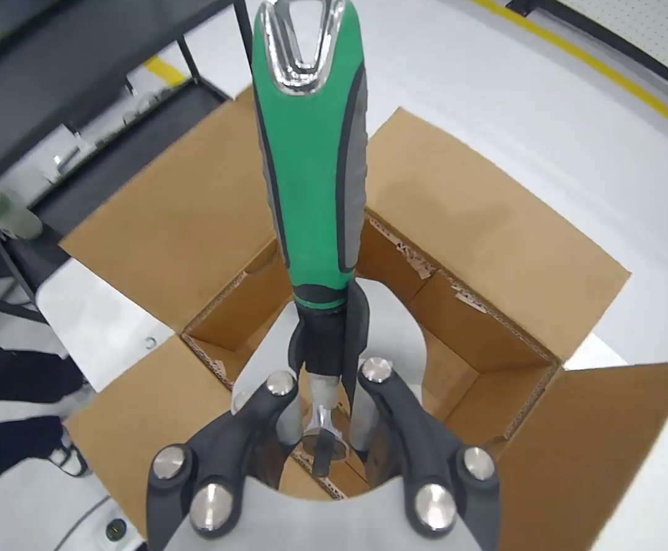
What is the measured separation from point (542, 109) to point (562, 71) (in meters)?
0.40

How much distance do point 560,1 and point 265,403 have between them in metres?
2.70

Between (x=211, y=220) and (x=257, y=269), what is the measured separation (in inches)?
2.88

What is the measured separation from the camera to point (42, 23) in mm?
562

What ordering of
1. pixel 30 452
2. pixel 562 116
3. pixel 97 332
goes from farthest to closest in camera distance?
pixel 562 116 → pixel 30 452 → pixel 97 332

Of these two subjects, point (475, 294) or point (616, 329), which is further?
point (616, 329)

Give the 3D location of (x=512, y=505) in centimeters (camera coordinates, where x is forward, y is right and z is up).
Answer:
(19.8, 12.6, -16.3)

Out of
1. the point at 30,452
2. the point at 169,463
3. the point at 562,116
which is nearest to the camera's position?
the point at 169,463

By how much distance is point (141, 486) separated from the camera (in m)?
0.23

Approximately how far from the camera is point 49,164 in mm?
1332

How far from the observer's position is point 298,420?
8.7 cm

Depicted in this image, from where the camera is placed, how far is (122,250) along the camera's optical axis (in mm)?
258

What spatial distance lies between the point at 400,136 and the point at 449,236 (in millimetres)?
137

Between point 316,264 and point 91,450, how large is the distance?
0.28 meters

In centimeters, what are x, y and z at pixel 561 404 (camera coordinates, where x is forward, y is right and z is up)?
(24.0, 19.1, -10.9)

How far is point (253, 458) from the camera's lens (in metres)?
0.07

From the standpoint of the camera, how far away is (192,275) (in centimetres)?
29.0

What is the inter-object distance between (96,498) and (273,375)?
4.146 feet

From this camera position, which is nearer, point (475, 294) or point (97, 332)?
point (475, 294)

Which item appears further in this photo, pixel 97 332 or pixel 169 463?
pixel 97 332

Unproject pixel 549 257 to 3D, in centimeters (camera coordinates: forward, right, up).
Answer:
(30.1, 22.2, 1.8)

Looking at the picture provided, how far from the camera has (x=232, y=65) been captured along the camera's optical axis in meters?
1.64

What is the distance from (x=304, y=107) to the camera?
6.7 centimetres
